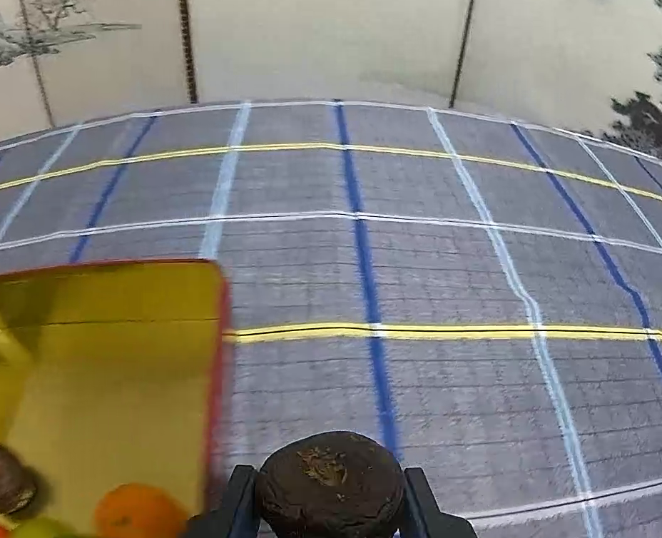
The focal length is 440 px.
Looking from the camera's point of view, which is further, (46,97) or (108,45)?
(46,97)

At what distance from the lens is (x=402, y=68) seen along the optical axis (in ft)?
2.517

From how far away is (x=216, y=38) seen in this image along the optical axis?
0.702 meters

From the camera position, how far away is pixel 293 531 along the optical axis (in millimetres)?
86

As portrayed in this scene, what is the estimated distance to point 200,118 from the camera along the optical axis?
0.448 metres

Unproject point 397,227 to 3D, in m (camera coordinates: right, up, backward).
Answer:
(0.048, 0.031, -0.316)

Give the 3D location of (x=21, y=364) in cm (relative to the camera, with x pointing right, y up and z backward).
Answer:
(-18.8, -4.8, -21.4)

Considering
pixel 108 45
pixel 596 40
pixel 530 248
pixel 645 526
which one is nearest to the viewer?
pixel 645 526

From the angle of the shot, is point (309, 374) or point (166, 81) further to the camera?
point (166, 81)

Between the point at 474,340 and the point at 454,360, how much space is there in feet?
0.068

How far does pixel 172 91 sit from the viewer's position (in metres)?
0.780

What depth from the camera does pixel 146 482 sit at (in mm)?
173

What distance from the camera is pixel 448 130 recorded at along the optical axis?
1.483 feet

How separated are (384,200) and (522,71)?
0.613 metres

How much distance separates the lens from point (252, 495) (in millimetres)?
94

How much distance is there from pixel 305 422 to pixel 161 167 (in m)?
0.279

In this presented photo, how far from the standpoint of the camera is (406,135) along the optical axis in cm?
43.0

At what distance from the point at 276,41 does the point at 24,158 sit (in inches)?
19.00

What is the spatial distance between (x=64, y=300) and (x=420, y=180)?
285 mm

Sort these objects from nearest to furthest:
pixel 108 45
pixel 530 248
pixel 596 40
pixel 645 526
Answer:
1. pixel 645 526
2. pixel 530 248
3. pixel 596 40
4. pixel 108 45

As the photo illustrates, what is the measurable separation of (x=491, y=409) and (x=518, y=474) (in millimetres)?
39

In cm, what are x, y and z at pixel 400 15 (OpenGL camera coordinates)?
(12.2, 46.6, -69.1)

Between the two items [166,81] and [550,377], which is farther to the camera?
[166,81]
